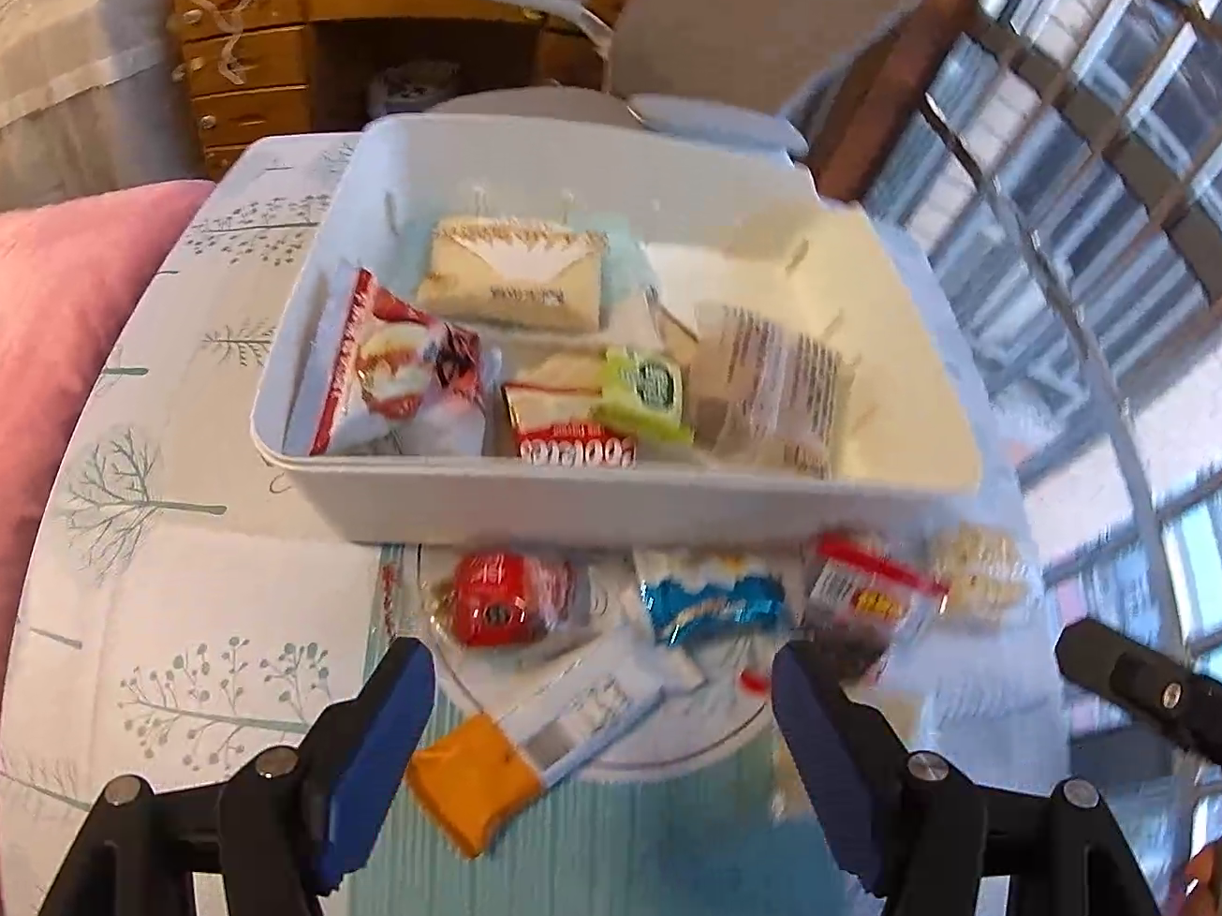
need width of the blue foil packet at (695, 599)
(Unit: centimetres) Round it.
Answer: 4 centimetres or so.
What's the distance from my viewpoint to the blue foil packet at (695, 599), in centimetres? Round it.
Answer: The depth is 25 centimetres.
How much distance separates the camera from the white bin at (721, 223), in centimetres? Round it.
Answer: About 37 centimetres.
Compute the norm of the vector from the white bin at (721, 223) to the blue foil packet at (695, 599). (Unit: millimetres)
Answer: 268 millimetres or so.
